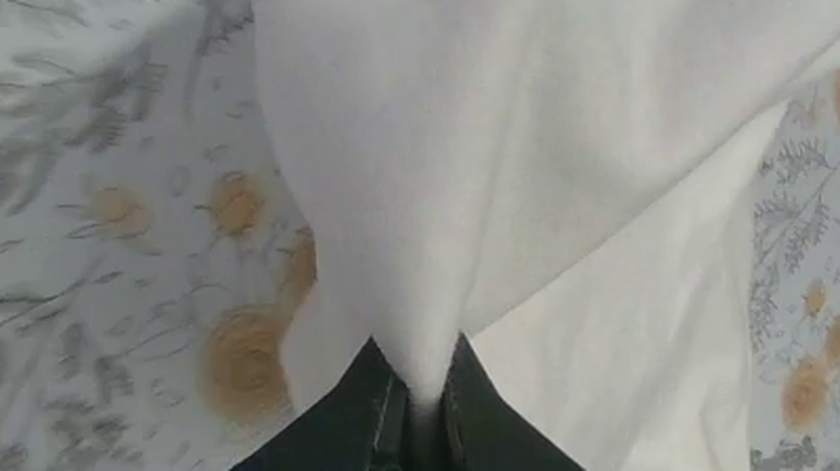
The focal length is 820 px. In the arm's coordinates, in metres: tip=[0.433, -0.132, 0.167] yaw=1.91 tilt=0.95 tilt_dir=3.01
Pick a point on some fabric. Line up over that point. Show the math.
Fabric: pixel (612, 9)
Going straight down, the gripper lands at: (199, 276)
Gap right in the picture ~ 0.064 m
Gap up in the picture ~ 0.071 m
Picture right, in the arm's axes = (cos(yaw), sin(yaw)) = (cos(1.91), sin(1.91)) = (-0.333, 0.943)
Picture up, in the arm's axes = (-sin(yaw), cos(yaw)) = (-0.943, -0.333)
Move = gap right * picture right + gap up * picture up = 0.064 * (-0.333, 0.943) + 0.071 * (-0.943, -0.333) = (-0.088, 0.037) m
New position = tip + move = (0.433, -0.132) + (-0.088, 0.037) = (0.345, -0.095) m
Length of the move = sqrt((-0.088)**2 + 0.037**2) = 0.095 m
Already lined up (within 0.02 m)? 0.095 >= 0.02, so no
